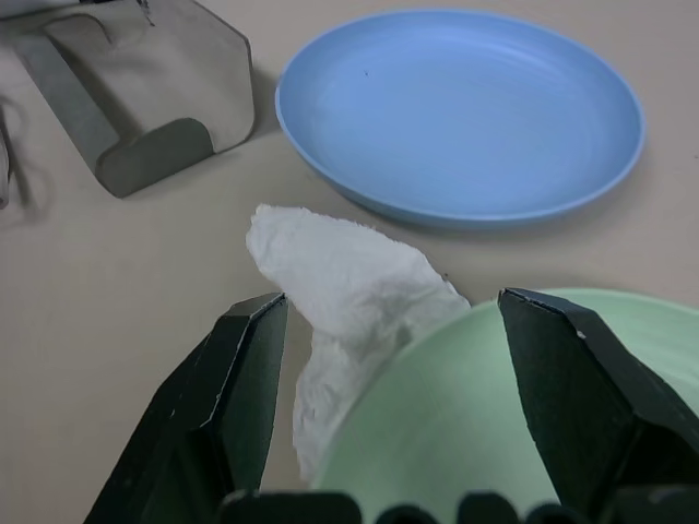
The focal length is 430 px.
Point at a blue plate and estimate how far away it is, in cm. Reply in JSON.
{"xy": [459, 110], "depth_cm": 25.3}
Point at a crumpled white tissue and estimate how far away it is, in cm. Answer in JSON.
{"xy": [350, 284], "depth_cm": 13.4}
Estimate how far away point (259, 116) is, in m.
0.247
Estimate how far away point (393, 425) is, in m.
0.134
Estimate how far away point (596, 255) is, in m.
0.187
